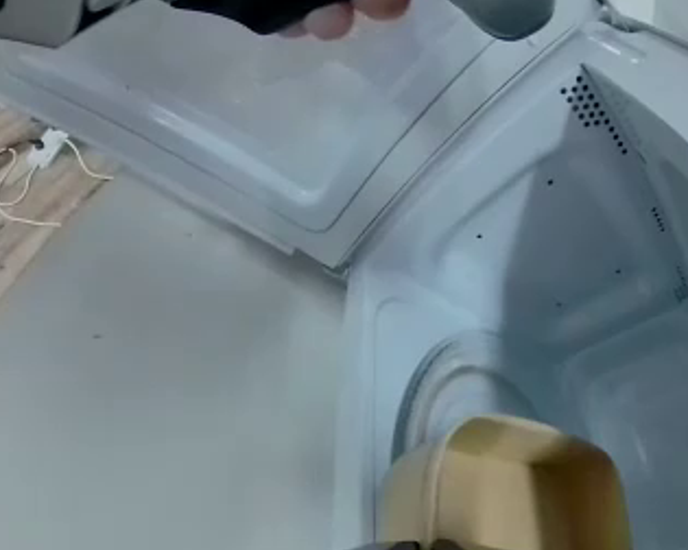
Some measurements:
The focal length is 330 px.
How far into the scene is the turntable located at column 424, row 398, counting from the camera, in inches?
I'd estimate 7.7 in.
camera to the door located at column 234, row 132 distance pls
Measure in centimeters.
Its depth is about 22.0 cm.
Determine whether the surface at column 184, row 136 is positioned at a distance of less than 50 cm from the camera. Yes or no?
yes
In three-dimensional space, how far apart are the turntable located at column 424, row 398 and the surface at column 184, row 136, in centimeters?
Roughly 23.3 cm in a straight line.
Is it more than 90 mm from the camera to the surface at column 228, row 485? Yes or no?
yes
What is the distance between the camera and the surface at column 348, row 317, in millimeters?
Approximately 238 mm.
